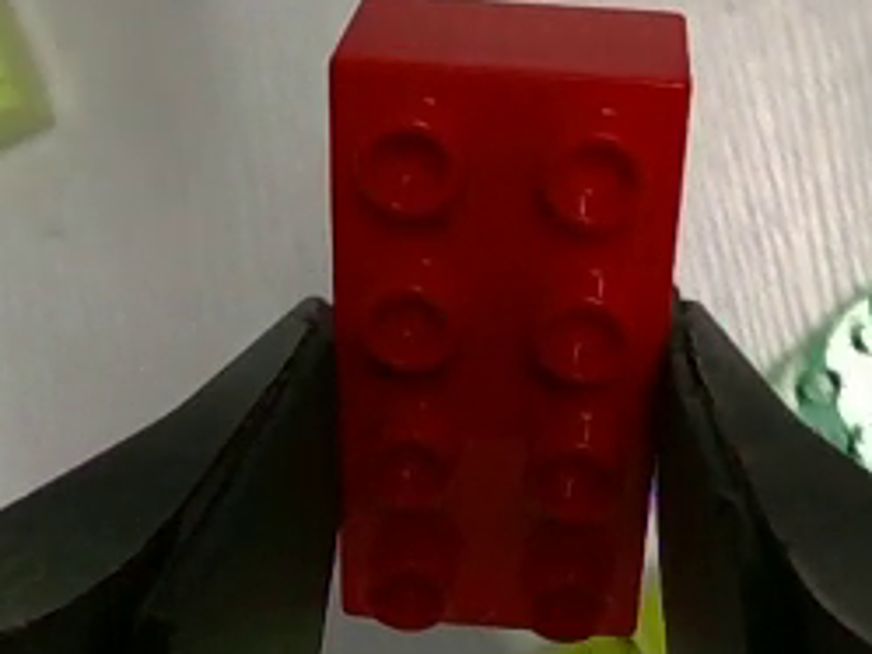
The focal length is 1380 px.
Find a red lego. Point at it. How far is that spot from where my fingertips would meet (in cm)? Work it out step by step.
Where the fingertips would meet: pixel (503, 333), depth ≈ 14.9 cm
Red lego: pixel (509, 134), depth ≈ 11.9 cm
Forward = object depth - fingertip depth = 11.9 - 14.9 = -3.0 cm
Right of the fingertips ≈ 0.2 cm
Down from the fingertips ≈ -2.1 cm
Total distance = √(forward² + right² + down²) = √((-3.0)² + 0.2² + (-2.1)²) = 3.7 cm
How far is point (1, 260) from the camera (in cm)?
30.6
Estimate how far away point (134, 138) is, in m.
0.309
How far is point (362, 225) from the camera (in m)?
0.123
